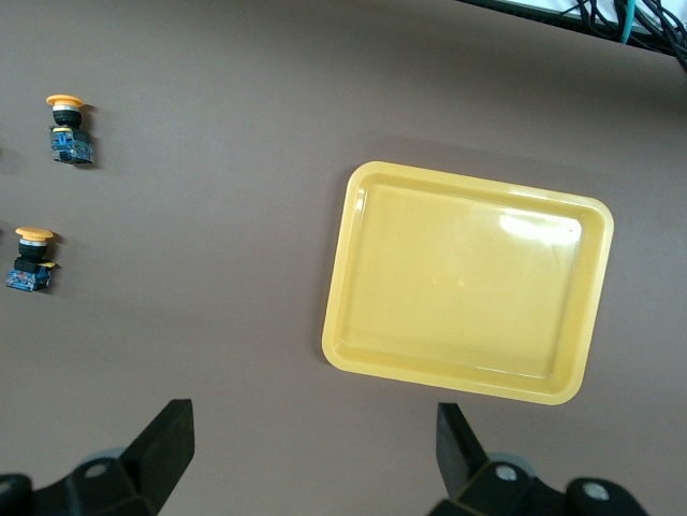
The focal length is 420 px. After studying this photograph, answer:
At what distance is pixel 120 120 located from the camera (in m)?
0.536

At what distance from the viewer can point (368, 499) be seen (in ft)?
1.836

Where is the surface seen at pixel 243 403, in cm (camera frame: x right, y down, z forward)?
(-13.8, 19.3, 55.5)

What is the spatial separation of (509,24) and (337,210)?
320mm

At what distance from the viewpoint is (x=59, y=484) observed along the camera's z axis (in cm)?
10.4

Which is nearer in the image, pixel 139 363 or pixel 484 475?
pixel 484 475

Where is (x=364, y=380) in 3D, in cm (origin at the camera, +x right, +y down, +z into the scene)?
(2.4, 15.9, 55.0)

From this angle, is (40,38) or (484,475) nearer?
(484,475)

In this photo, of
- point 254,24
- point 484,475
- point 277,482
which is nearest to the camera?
point 484,475

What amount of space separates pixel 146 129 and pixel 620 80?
61.1cm

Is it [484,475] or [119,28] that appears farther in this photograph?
[119,28]

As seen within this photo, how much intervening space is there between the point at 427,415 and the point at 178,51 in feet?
1.887

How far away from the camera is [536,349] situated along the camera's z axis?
545mm

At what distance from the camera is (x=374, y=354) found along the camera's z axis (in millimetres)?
547

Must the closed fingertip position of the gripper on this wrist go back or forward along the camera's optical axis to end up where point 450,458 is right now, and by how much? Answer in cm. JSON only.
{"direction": "back", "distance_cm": 3.5}

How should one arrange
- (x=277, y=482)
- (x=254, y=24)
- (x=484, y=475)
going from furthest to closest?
1. (x=277, y=482)
2. (x=254, y=24)
3. (x=484, y=475)

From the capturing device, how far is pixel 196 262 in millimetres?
545

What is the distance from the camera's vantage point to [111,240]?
0.546 metres

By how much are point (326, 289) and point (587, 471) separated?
42.6 centimetres

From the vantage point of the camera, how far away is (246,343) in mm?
551

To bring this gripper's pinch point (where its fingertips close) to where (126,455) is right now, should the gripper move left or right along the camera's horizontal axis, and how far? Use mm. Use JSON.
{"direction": "left", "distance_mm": 50}

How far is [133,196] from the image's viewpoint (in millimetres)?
542

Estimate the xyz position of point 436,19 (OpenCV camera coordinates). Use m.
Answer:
(0.114, -0.303, 0.522)

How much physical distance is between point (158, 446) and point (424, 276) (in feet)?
1.476

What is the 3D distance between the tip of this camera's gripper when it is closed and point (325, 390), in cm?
40.5

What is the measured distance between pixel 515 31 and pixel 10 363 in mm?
797

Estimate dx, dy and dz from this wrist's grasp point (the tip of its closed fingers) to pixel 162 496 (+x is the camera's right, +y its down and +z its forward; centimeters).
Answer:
(-4.5, 1.2, -3.9)
